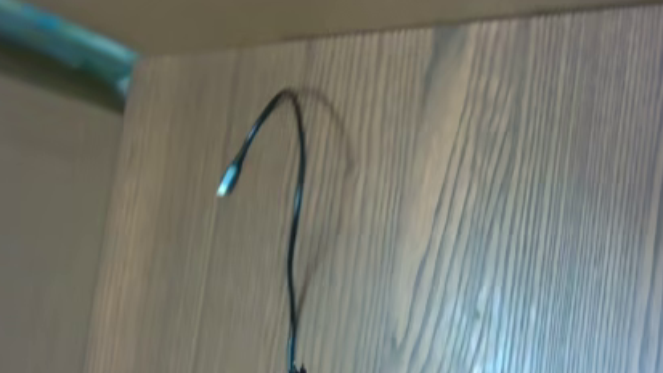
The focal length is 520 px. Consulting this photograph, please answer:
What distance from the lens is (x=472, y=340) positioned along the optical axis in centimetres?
37.0

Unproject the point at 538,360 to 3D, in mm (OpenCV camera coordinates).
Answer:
(140, 118, 346)

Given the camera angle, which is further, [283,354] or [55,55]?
[55,55]

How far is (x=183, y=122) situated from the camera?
55.7 cm

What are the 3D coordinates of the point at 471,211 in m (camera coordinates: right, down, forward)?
(0.103, 0.019, 0.387)

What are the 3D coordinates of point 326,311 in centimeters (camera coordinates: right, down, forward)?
(-0.4, 10.5, 43.4)

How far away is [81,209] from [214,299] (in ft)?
0.643

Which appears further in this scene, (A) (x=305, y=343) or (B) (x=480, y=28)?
(A) (x=305, y=343)

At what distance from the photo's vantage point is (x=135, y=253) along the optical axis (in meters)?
0.564

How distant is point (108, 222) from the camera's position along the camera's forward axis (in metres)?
0.595

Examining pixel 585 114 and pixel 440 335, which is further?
pixel 440 335

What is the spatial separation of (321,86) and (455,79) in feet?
0.402

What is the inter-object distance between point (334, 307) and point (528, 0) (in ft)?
0.895

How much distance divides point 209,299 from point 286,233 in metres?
0.108

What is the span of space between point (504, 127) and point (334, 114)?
0.147 meters

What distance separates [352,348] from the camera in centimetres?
41.6

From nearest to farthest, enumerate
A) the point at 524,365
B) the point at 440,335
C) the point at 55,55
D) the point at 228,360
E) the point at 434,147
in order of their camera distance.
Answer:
the point at 524,365 < the point at 440,335 < the point at 434,147 < the point at 228,360 < the point at 55,55

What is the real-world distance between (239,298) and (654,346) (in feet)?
1.080

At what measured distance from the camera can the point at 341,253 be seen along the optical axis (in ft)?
1.431

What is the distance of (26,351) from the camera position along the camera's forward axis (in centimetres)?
52.1

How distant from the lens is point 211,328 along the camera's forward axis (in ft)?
1.618

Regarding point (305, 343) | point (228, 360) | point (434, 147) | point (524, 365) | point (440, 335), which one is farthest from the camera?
point (228, 360)

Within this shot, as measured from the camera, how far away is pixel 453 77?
41.1 cm
